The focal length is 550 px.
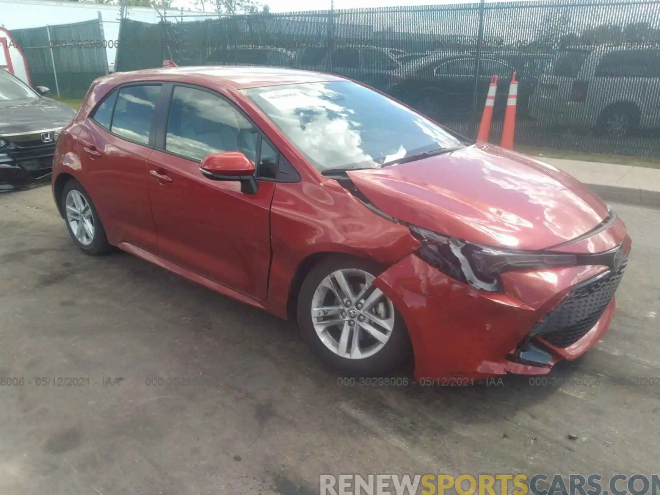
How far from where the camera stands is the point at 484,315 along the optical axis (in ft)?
8.26

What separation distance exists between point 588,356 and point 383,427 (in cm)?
141

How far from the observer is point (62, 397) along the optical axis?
2963 mm

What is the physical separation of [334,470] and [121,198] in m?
2.70

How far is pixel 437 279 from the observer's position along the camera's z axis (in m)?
2.56

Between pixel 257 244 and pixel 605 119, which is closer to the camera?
pixel 257 244

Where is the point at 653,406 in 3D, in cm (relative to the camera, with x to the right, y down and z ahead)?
(167, 82, 283)

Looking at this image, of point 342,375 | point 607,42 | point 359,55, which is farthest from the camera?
point 359,55

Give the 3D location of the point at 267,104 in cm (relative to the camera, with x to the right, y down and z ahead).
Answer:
(-39, -89, 340)

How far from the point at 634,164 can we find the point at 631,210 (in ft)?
8.10

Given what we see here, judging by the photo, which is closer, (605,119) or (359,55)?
(605,119)

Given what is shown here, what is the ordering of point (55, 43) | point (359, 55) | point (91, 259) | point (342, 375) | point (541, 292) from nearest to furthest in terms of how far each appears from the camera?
point (541, 292), point (342, 375), point (91, 259), point (359, 55), point (55, 43)

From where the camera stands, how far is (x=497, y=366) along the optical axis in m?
2.63

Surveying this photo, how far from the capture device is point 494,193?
9.66 ft

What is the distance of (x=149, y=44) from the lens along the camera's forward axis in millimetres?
15493

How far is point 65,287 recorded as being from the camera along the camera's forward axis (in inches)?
170

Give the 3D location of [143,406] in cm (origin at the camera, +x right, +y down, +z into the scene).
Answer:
(-98, 83, 288)

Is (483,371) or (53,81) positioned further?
(53,81)

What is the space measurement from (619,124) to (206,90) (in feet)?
26.4

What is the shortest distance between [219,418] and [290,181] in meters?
1.32

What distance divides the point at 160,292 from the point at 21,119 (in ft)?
15.1

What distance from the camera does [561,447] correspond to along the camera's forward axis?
2.54 metres

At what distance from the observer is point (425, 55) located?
1071 centimetres
